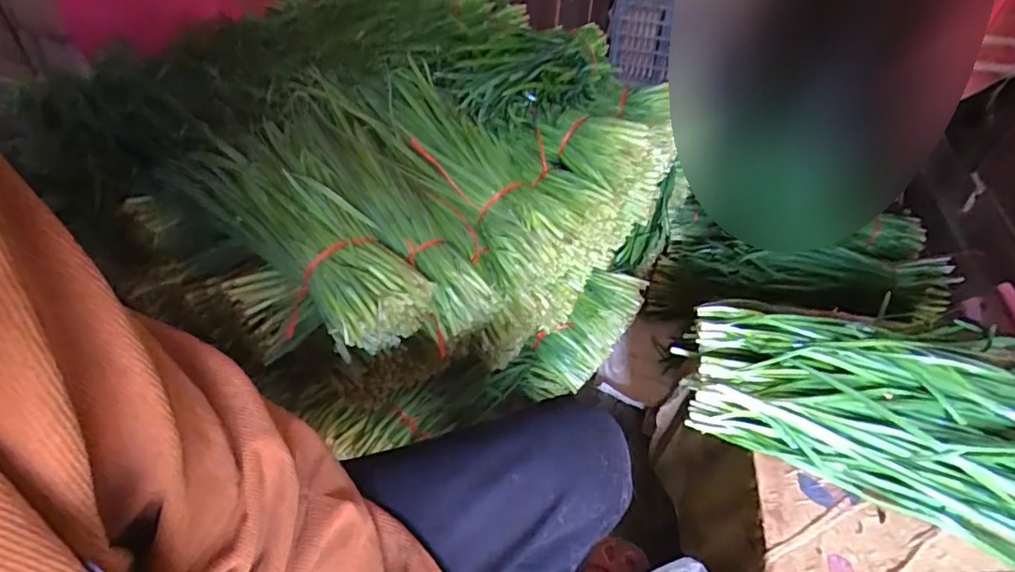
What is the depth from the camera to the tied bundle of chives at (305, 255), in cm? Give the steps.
Edges: (193, 157), (390, 346)
True span across the view ~ 30.9 cm
Span in the image = sqrt((390 - 193)**2 + (346 - 157)**2) = 273 px
Focal length ~ 530 px
Depth = focal length * true span / span in the image = 530 * 30.9 / 273 = 60.0 cm
